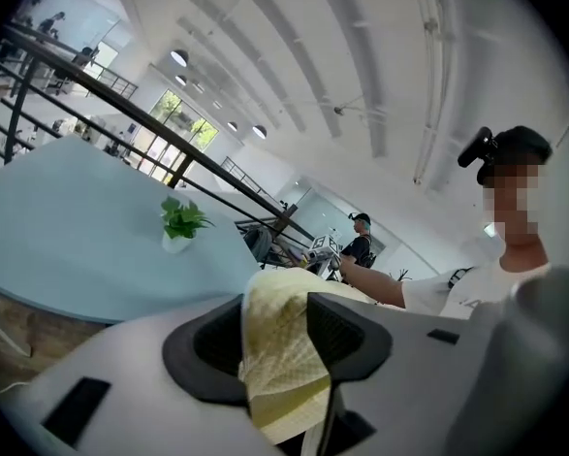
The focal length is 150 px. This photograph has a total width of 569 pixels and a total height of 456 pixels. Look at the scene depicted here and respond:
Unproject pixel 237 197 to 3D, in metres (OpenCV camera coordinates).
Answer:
(-0.987, -0.634, 2.917)

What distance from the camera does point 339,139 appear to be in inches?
155.67

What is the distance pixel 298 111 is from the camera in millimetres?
4023

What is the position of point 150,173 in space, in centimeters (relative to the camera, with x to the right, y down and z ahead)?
(-695.1, -280.3, 567.5)

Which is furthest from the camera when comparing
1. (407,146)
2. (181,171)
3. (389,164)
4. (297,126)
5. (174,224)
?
(297,126)

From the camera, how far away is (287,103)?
3.829 meters

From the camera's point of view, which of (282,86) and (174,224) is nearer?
(174,224)

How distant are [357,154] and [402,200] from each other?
1921 millimetres

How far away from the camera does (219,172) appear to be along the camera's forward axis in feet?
3.443

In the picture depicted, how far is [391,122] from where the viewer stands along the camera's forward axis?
2103 millimetres

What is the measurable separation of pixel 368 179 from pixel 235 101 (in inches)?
247.38

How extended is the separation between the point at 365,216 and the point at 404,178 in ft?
8.314

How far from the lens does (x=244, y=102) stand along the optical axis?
475.0cm

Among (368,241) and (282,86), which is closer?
(368,241)

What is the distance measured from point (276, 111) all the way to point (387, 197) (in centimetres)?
483.9

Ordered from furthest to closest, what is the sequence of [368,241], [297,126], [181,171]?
[297,126], [368,241], [181,171]

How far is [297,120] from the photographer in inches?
172.97

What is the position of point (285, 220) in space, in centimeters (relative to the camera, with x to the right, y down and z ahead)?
(1.4, -9.7, 194.3)

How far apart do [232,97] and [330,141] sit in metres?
4.620

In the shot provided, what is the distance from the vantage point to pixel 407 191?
3342mm

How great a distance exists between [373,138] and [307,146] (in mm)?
2632

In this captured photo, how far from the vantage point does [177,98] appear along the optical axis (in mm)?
4248
